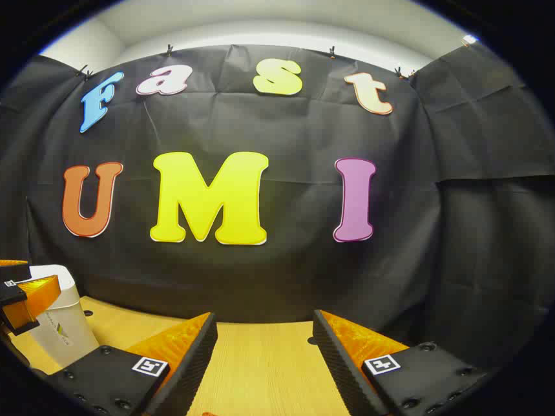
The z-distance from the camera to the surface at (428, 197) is 623 millimeters.
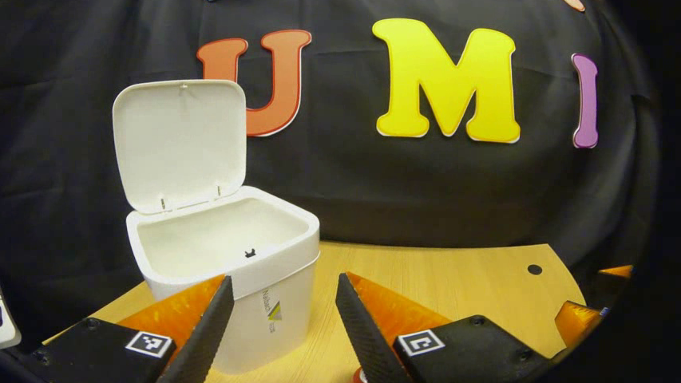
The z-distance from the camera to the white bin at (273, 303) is 242 millimeters.
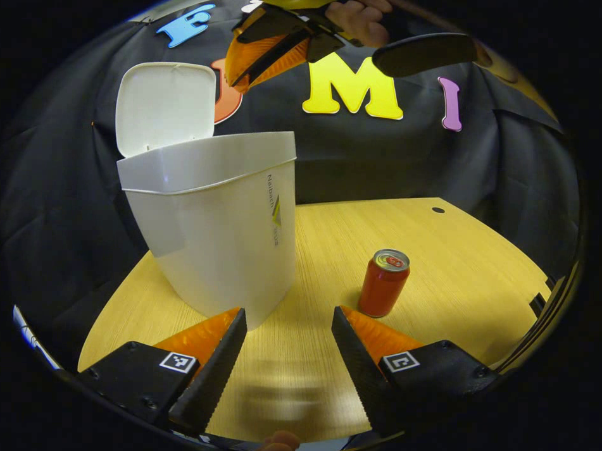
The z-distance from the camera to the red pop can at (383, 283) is 234 millimeters.
